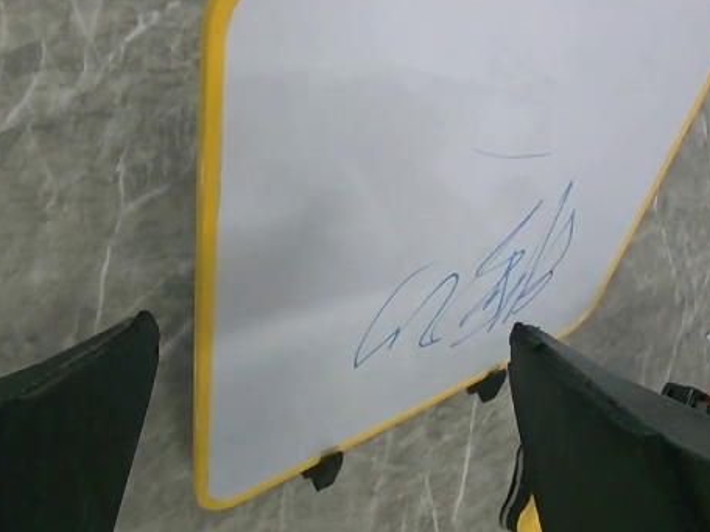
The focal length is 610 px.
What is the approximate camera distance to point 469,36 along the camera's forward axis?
233mm

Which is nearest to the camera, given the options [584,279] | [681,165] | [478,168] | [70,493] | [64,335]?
[70,493]

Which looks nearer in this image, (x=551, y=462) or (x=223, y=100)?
(x=551, y=462)

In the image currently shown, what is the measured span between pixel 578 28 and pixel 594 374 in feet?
0.699

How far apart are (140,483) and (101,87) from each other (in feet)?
0.702

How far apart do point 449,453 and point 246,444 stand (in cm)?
20.2

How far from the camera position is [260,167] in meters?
0.209

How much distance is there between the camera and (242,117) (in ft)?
0.632

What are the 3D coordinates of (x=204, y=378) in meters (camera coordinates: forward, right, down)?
(0.257, -0.063, 0.047)

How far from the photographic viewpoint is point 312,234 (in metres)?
0.245

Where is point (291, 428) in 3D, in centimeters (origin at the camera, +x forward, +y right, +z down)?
(32.3, -3.3, 8.6)

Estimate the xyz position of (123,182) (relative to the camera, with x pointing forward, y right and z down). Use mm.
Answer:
(329, -125, -45)

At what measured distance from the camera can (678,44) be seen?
0.335 metres

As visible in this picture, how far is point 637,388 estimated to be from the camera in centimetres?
10.3

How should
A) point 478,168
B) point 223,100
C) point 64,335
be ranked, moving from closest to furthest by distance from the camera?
point 223,100
point 478,168
point 64,335

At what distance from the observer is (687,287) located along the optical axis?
65.8 centimetres

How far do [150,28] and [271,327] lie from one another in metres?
0.192

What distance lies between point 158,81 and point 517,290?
0.251 meters

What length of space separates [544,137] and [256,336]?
17.3 centimetres

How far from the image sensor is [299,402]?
12.28 inches

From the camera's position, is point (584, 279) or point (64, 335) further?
point (584, 279)

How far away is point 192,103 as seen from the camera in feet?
1.151

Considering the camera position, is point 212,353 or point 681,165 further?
point 681,165
